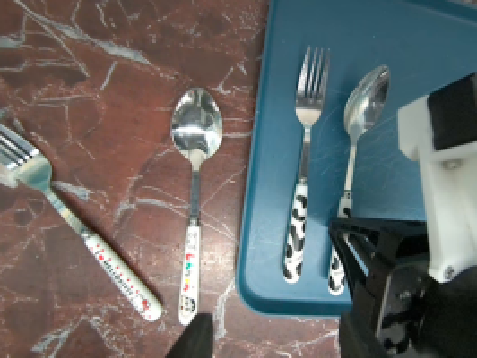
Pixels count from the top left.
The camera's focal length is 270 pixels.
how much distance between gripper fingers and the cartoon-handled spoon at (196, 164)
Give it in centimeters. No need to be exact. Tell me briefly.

roughly 14 cm

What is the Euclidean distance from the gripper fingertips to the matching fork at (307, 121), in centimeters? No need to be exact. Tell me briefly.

About 15 cm from the matching fork at (307, 121).

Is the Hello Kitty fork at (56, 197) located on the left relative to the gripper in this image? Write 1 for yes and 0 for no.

1

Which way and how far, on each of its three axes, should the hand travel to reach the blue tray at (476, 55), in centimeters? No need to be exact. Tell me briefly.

I'd say 18 cm right, 6 cm up and 20 cm forward.

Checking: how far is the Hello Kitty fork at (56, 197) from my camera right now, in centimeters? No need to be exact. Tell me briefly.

The depth is 20 cm.

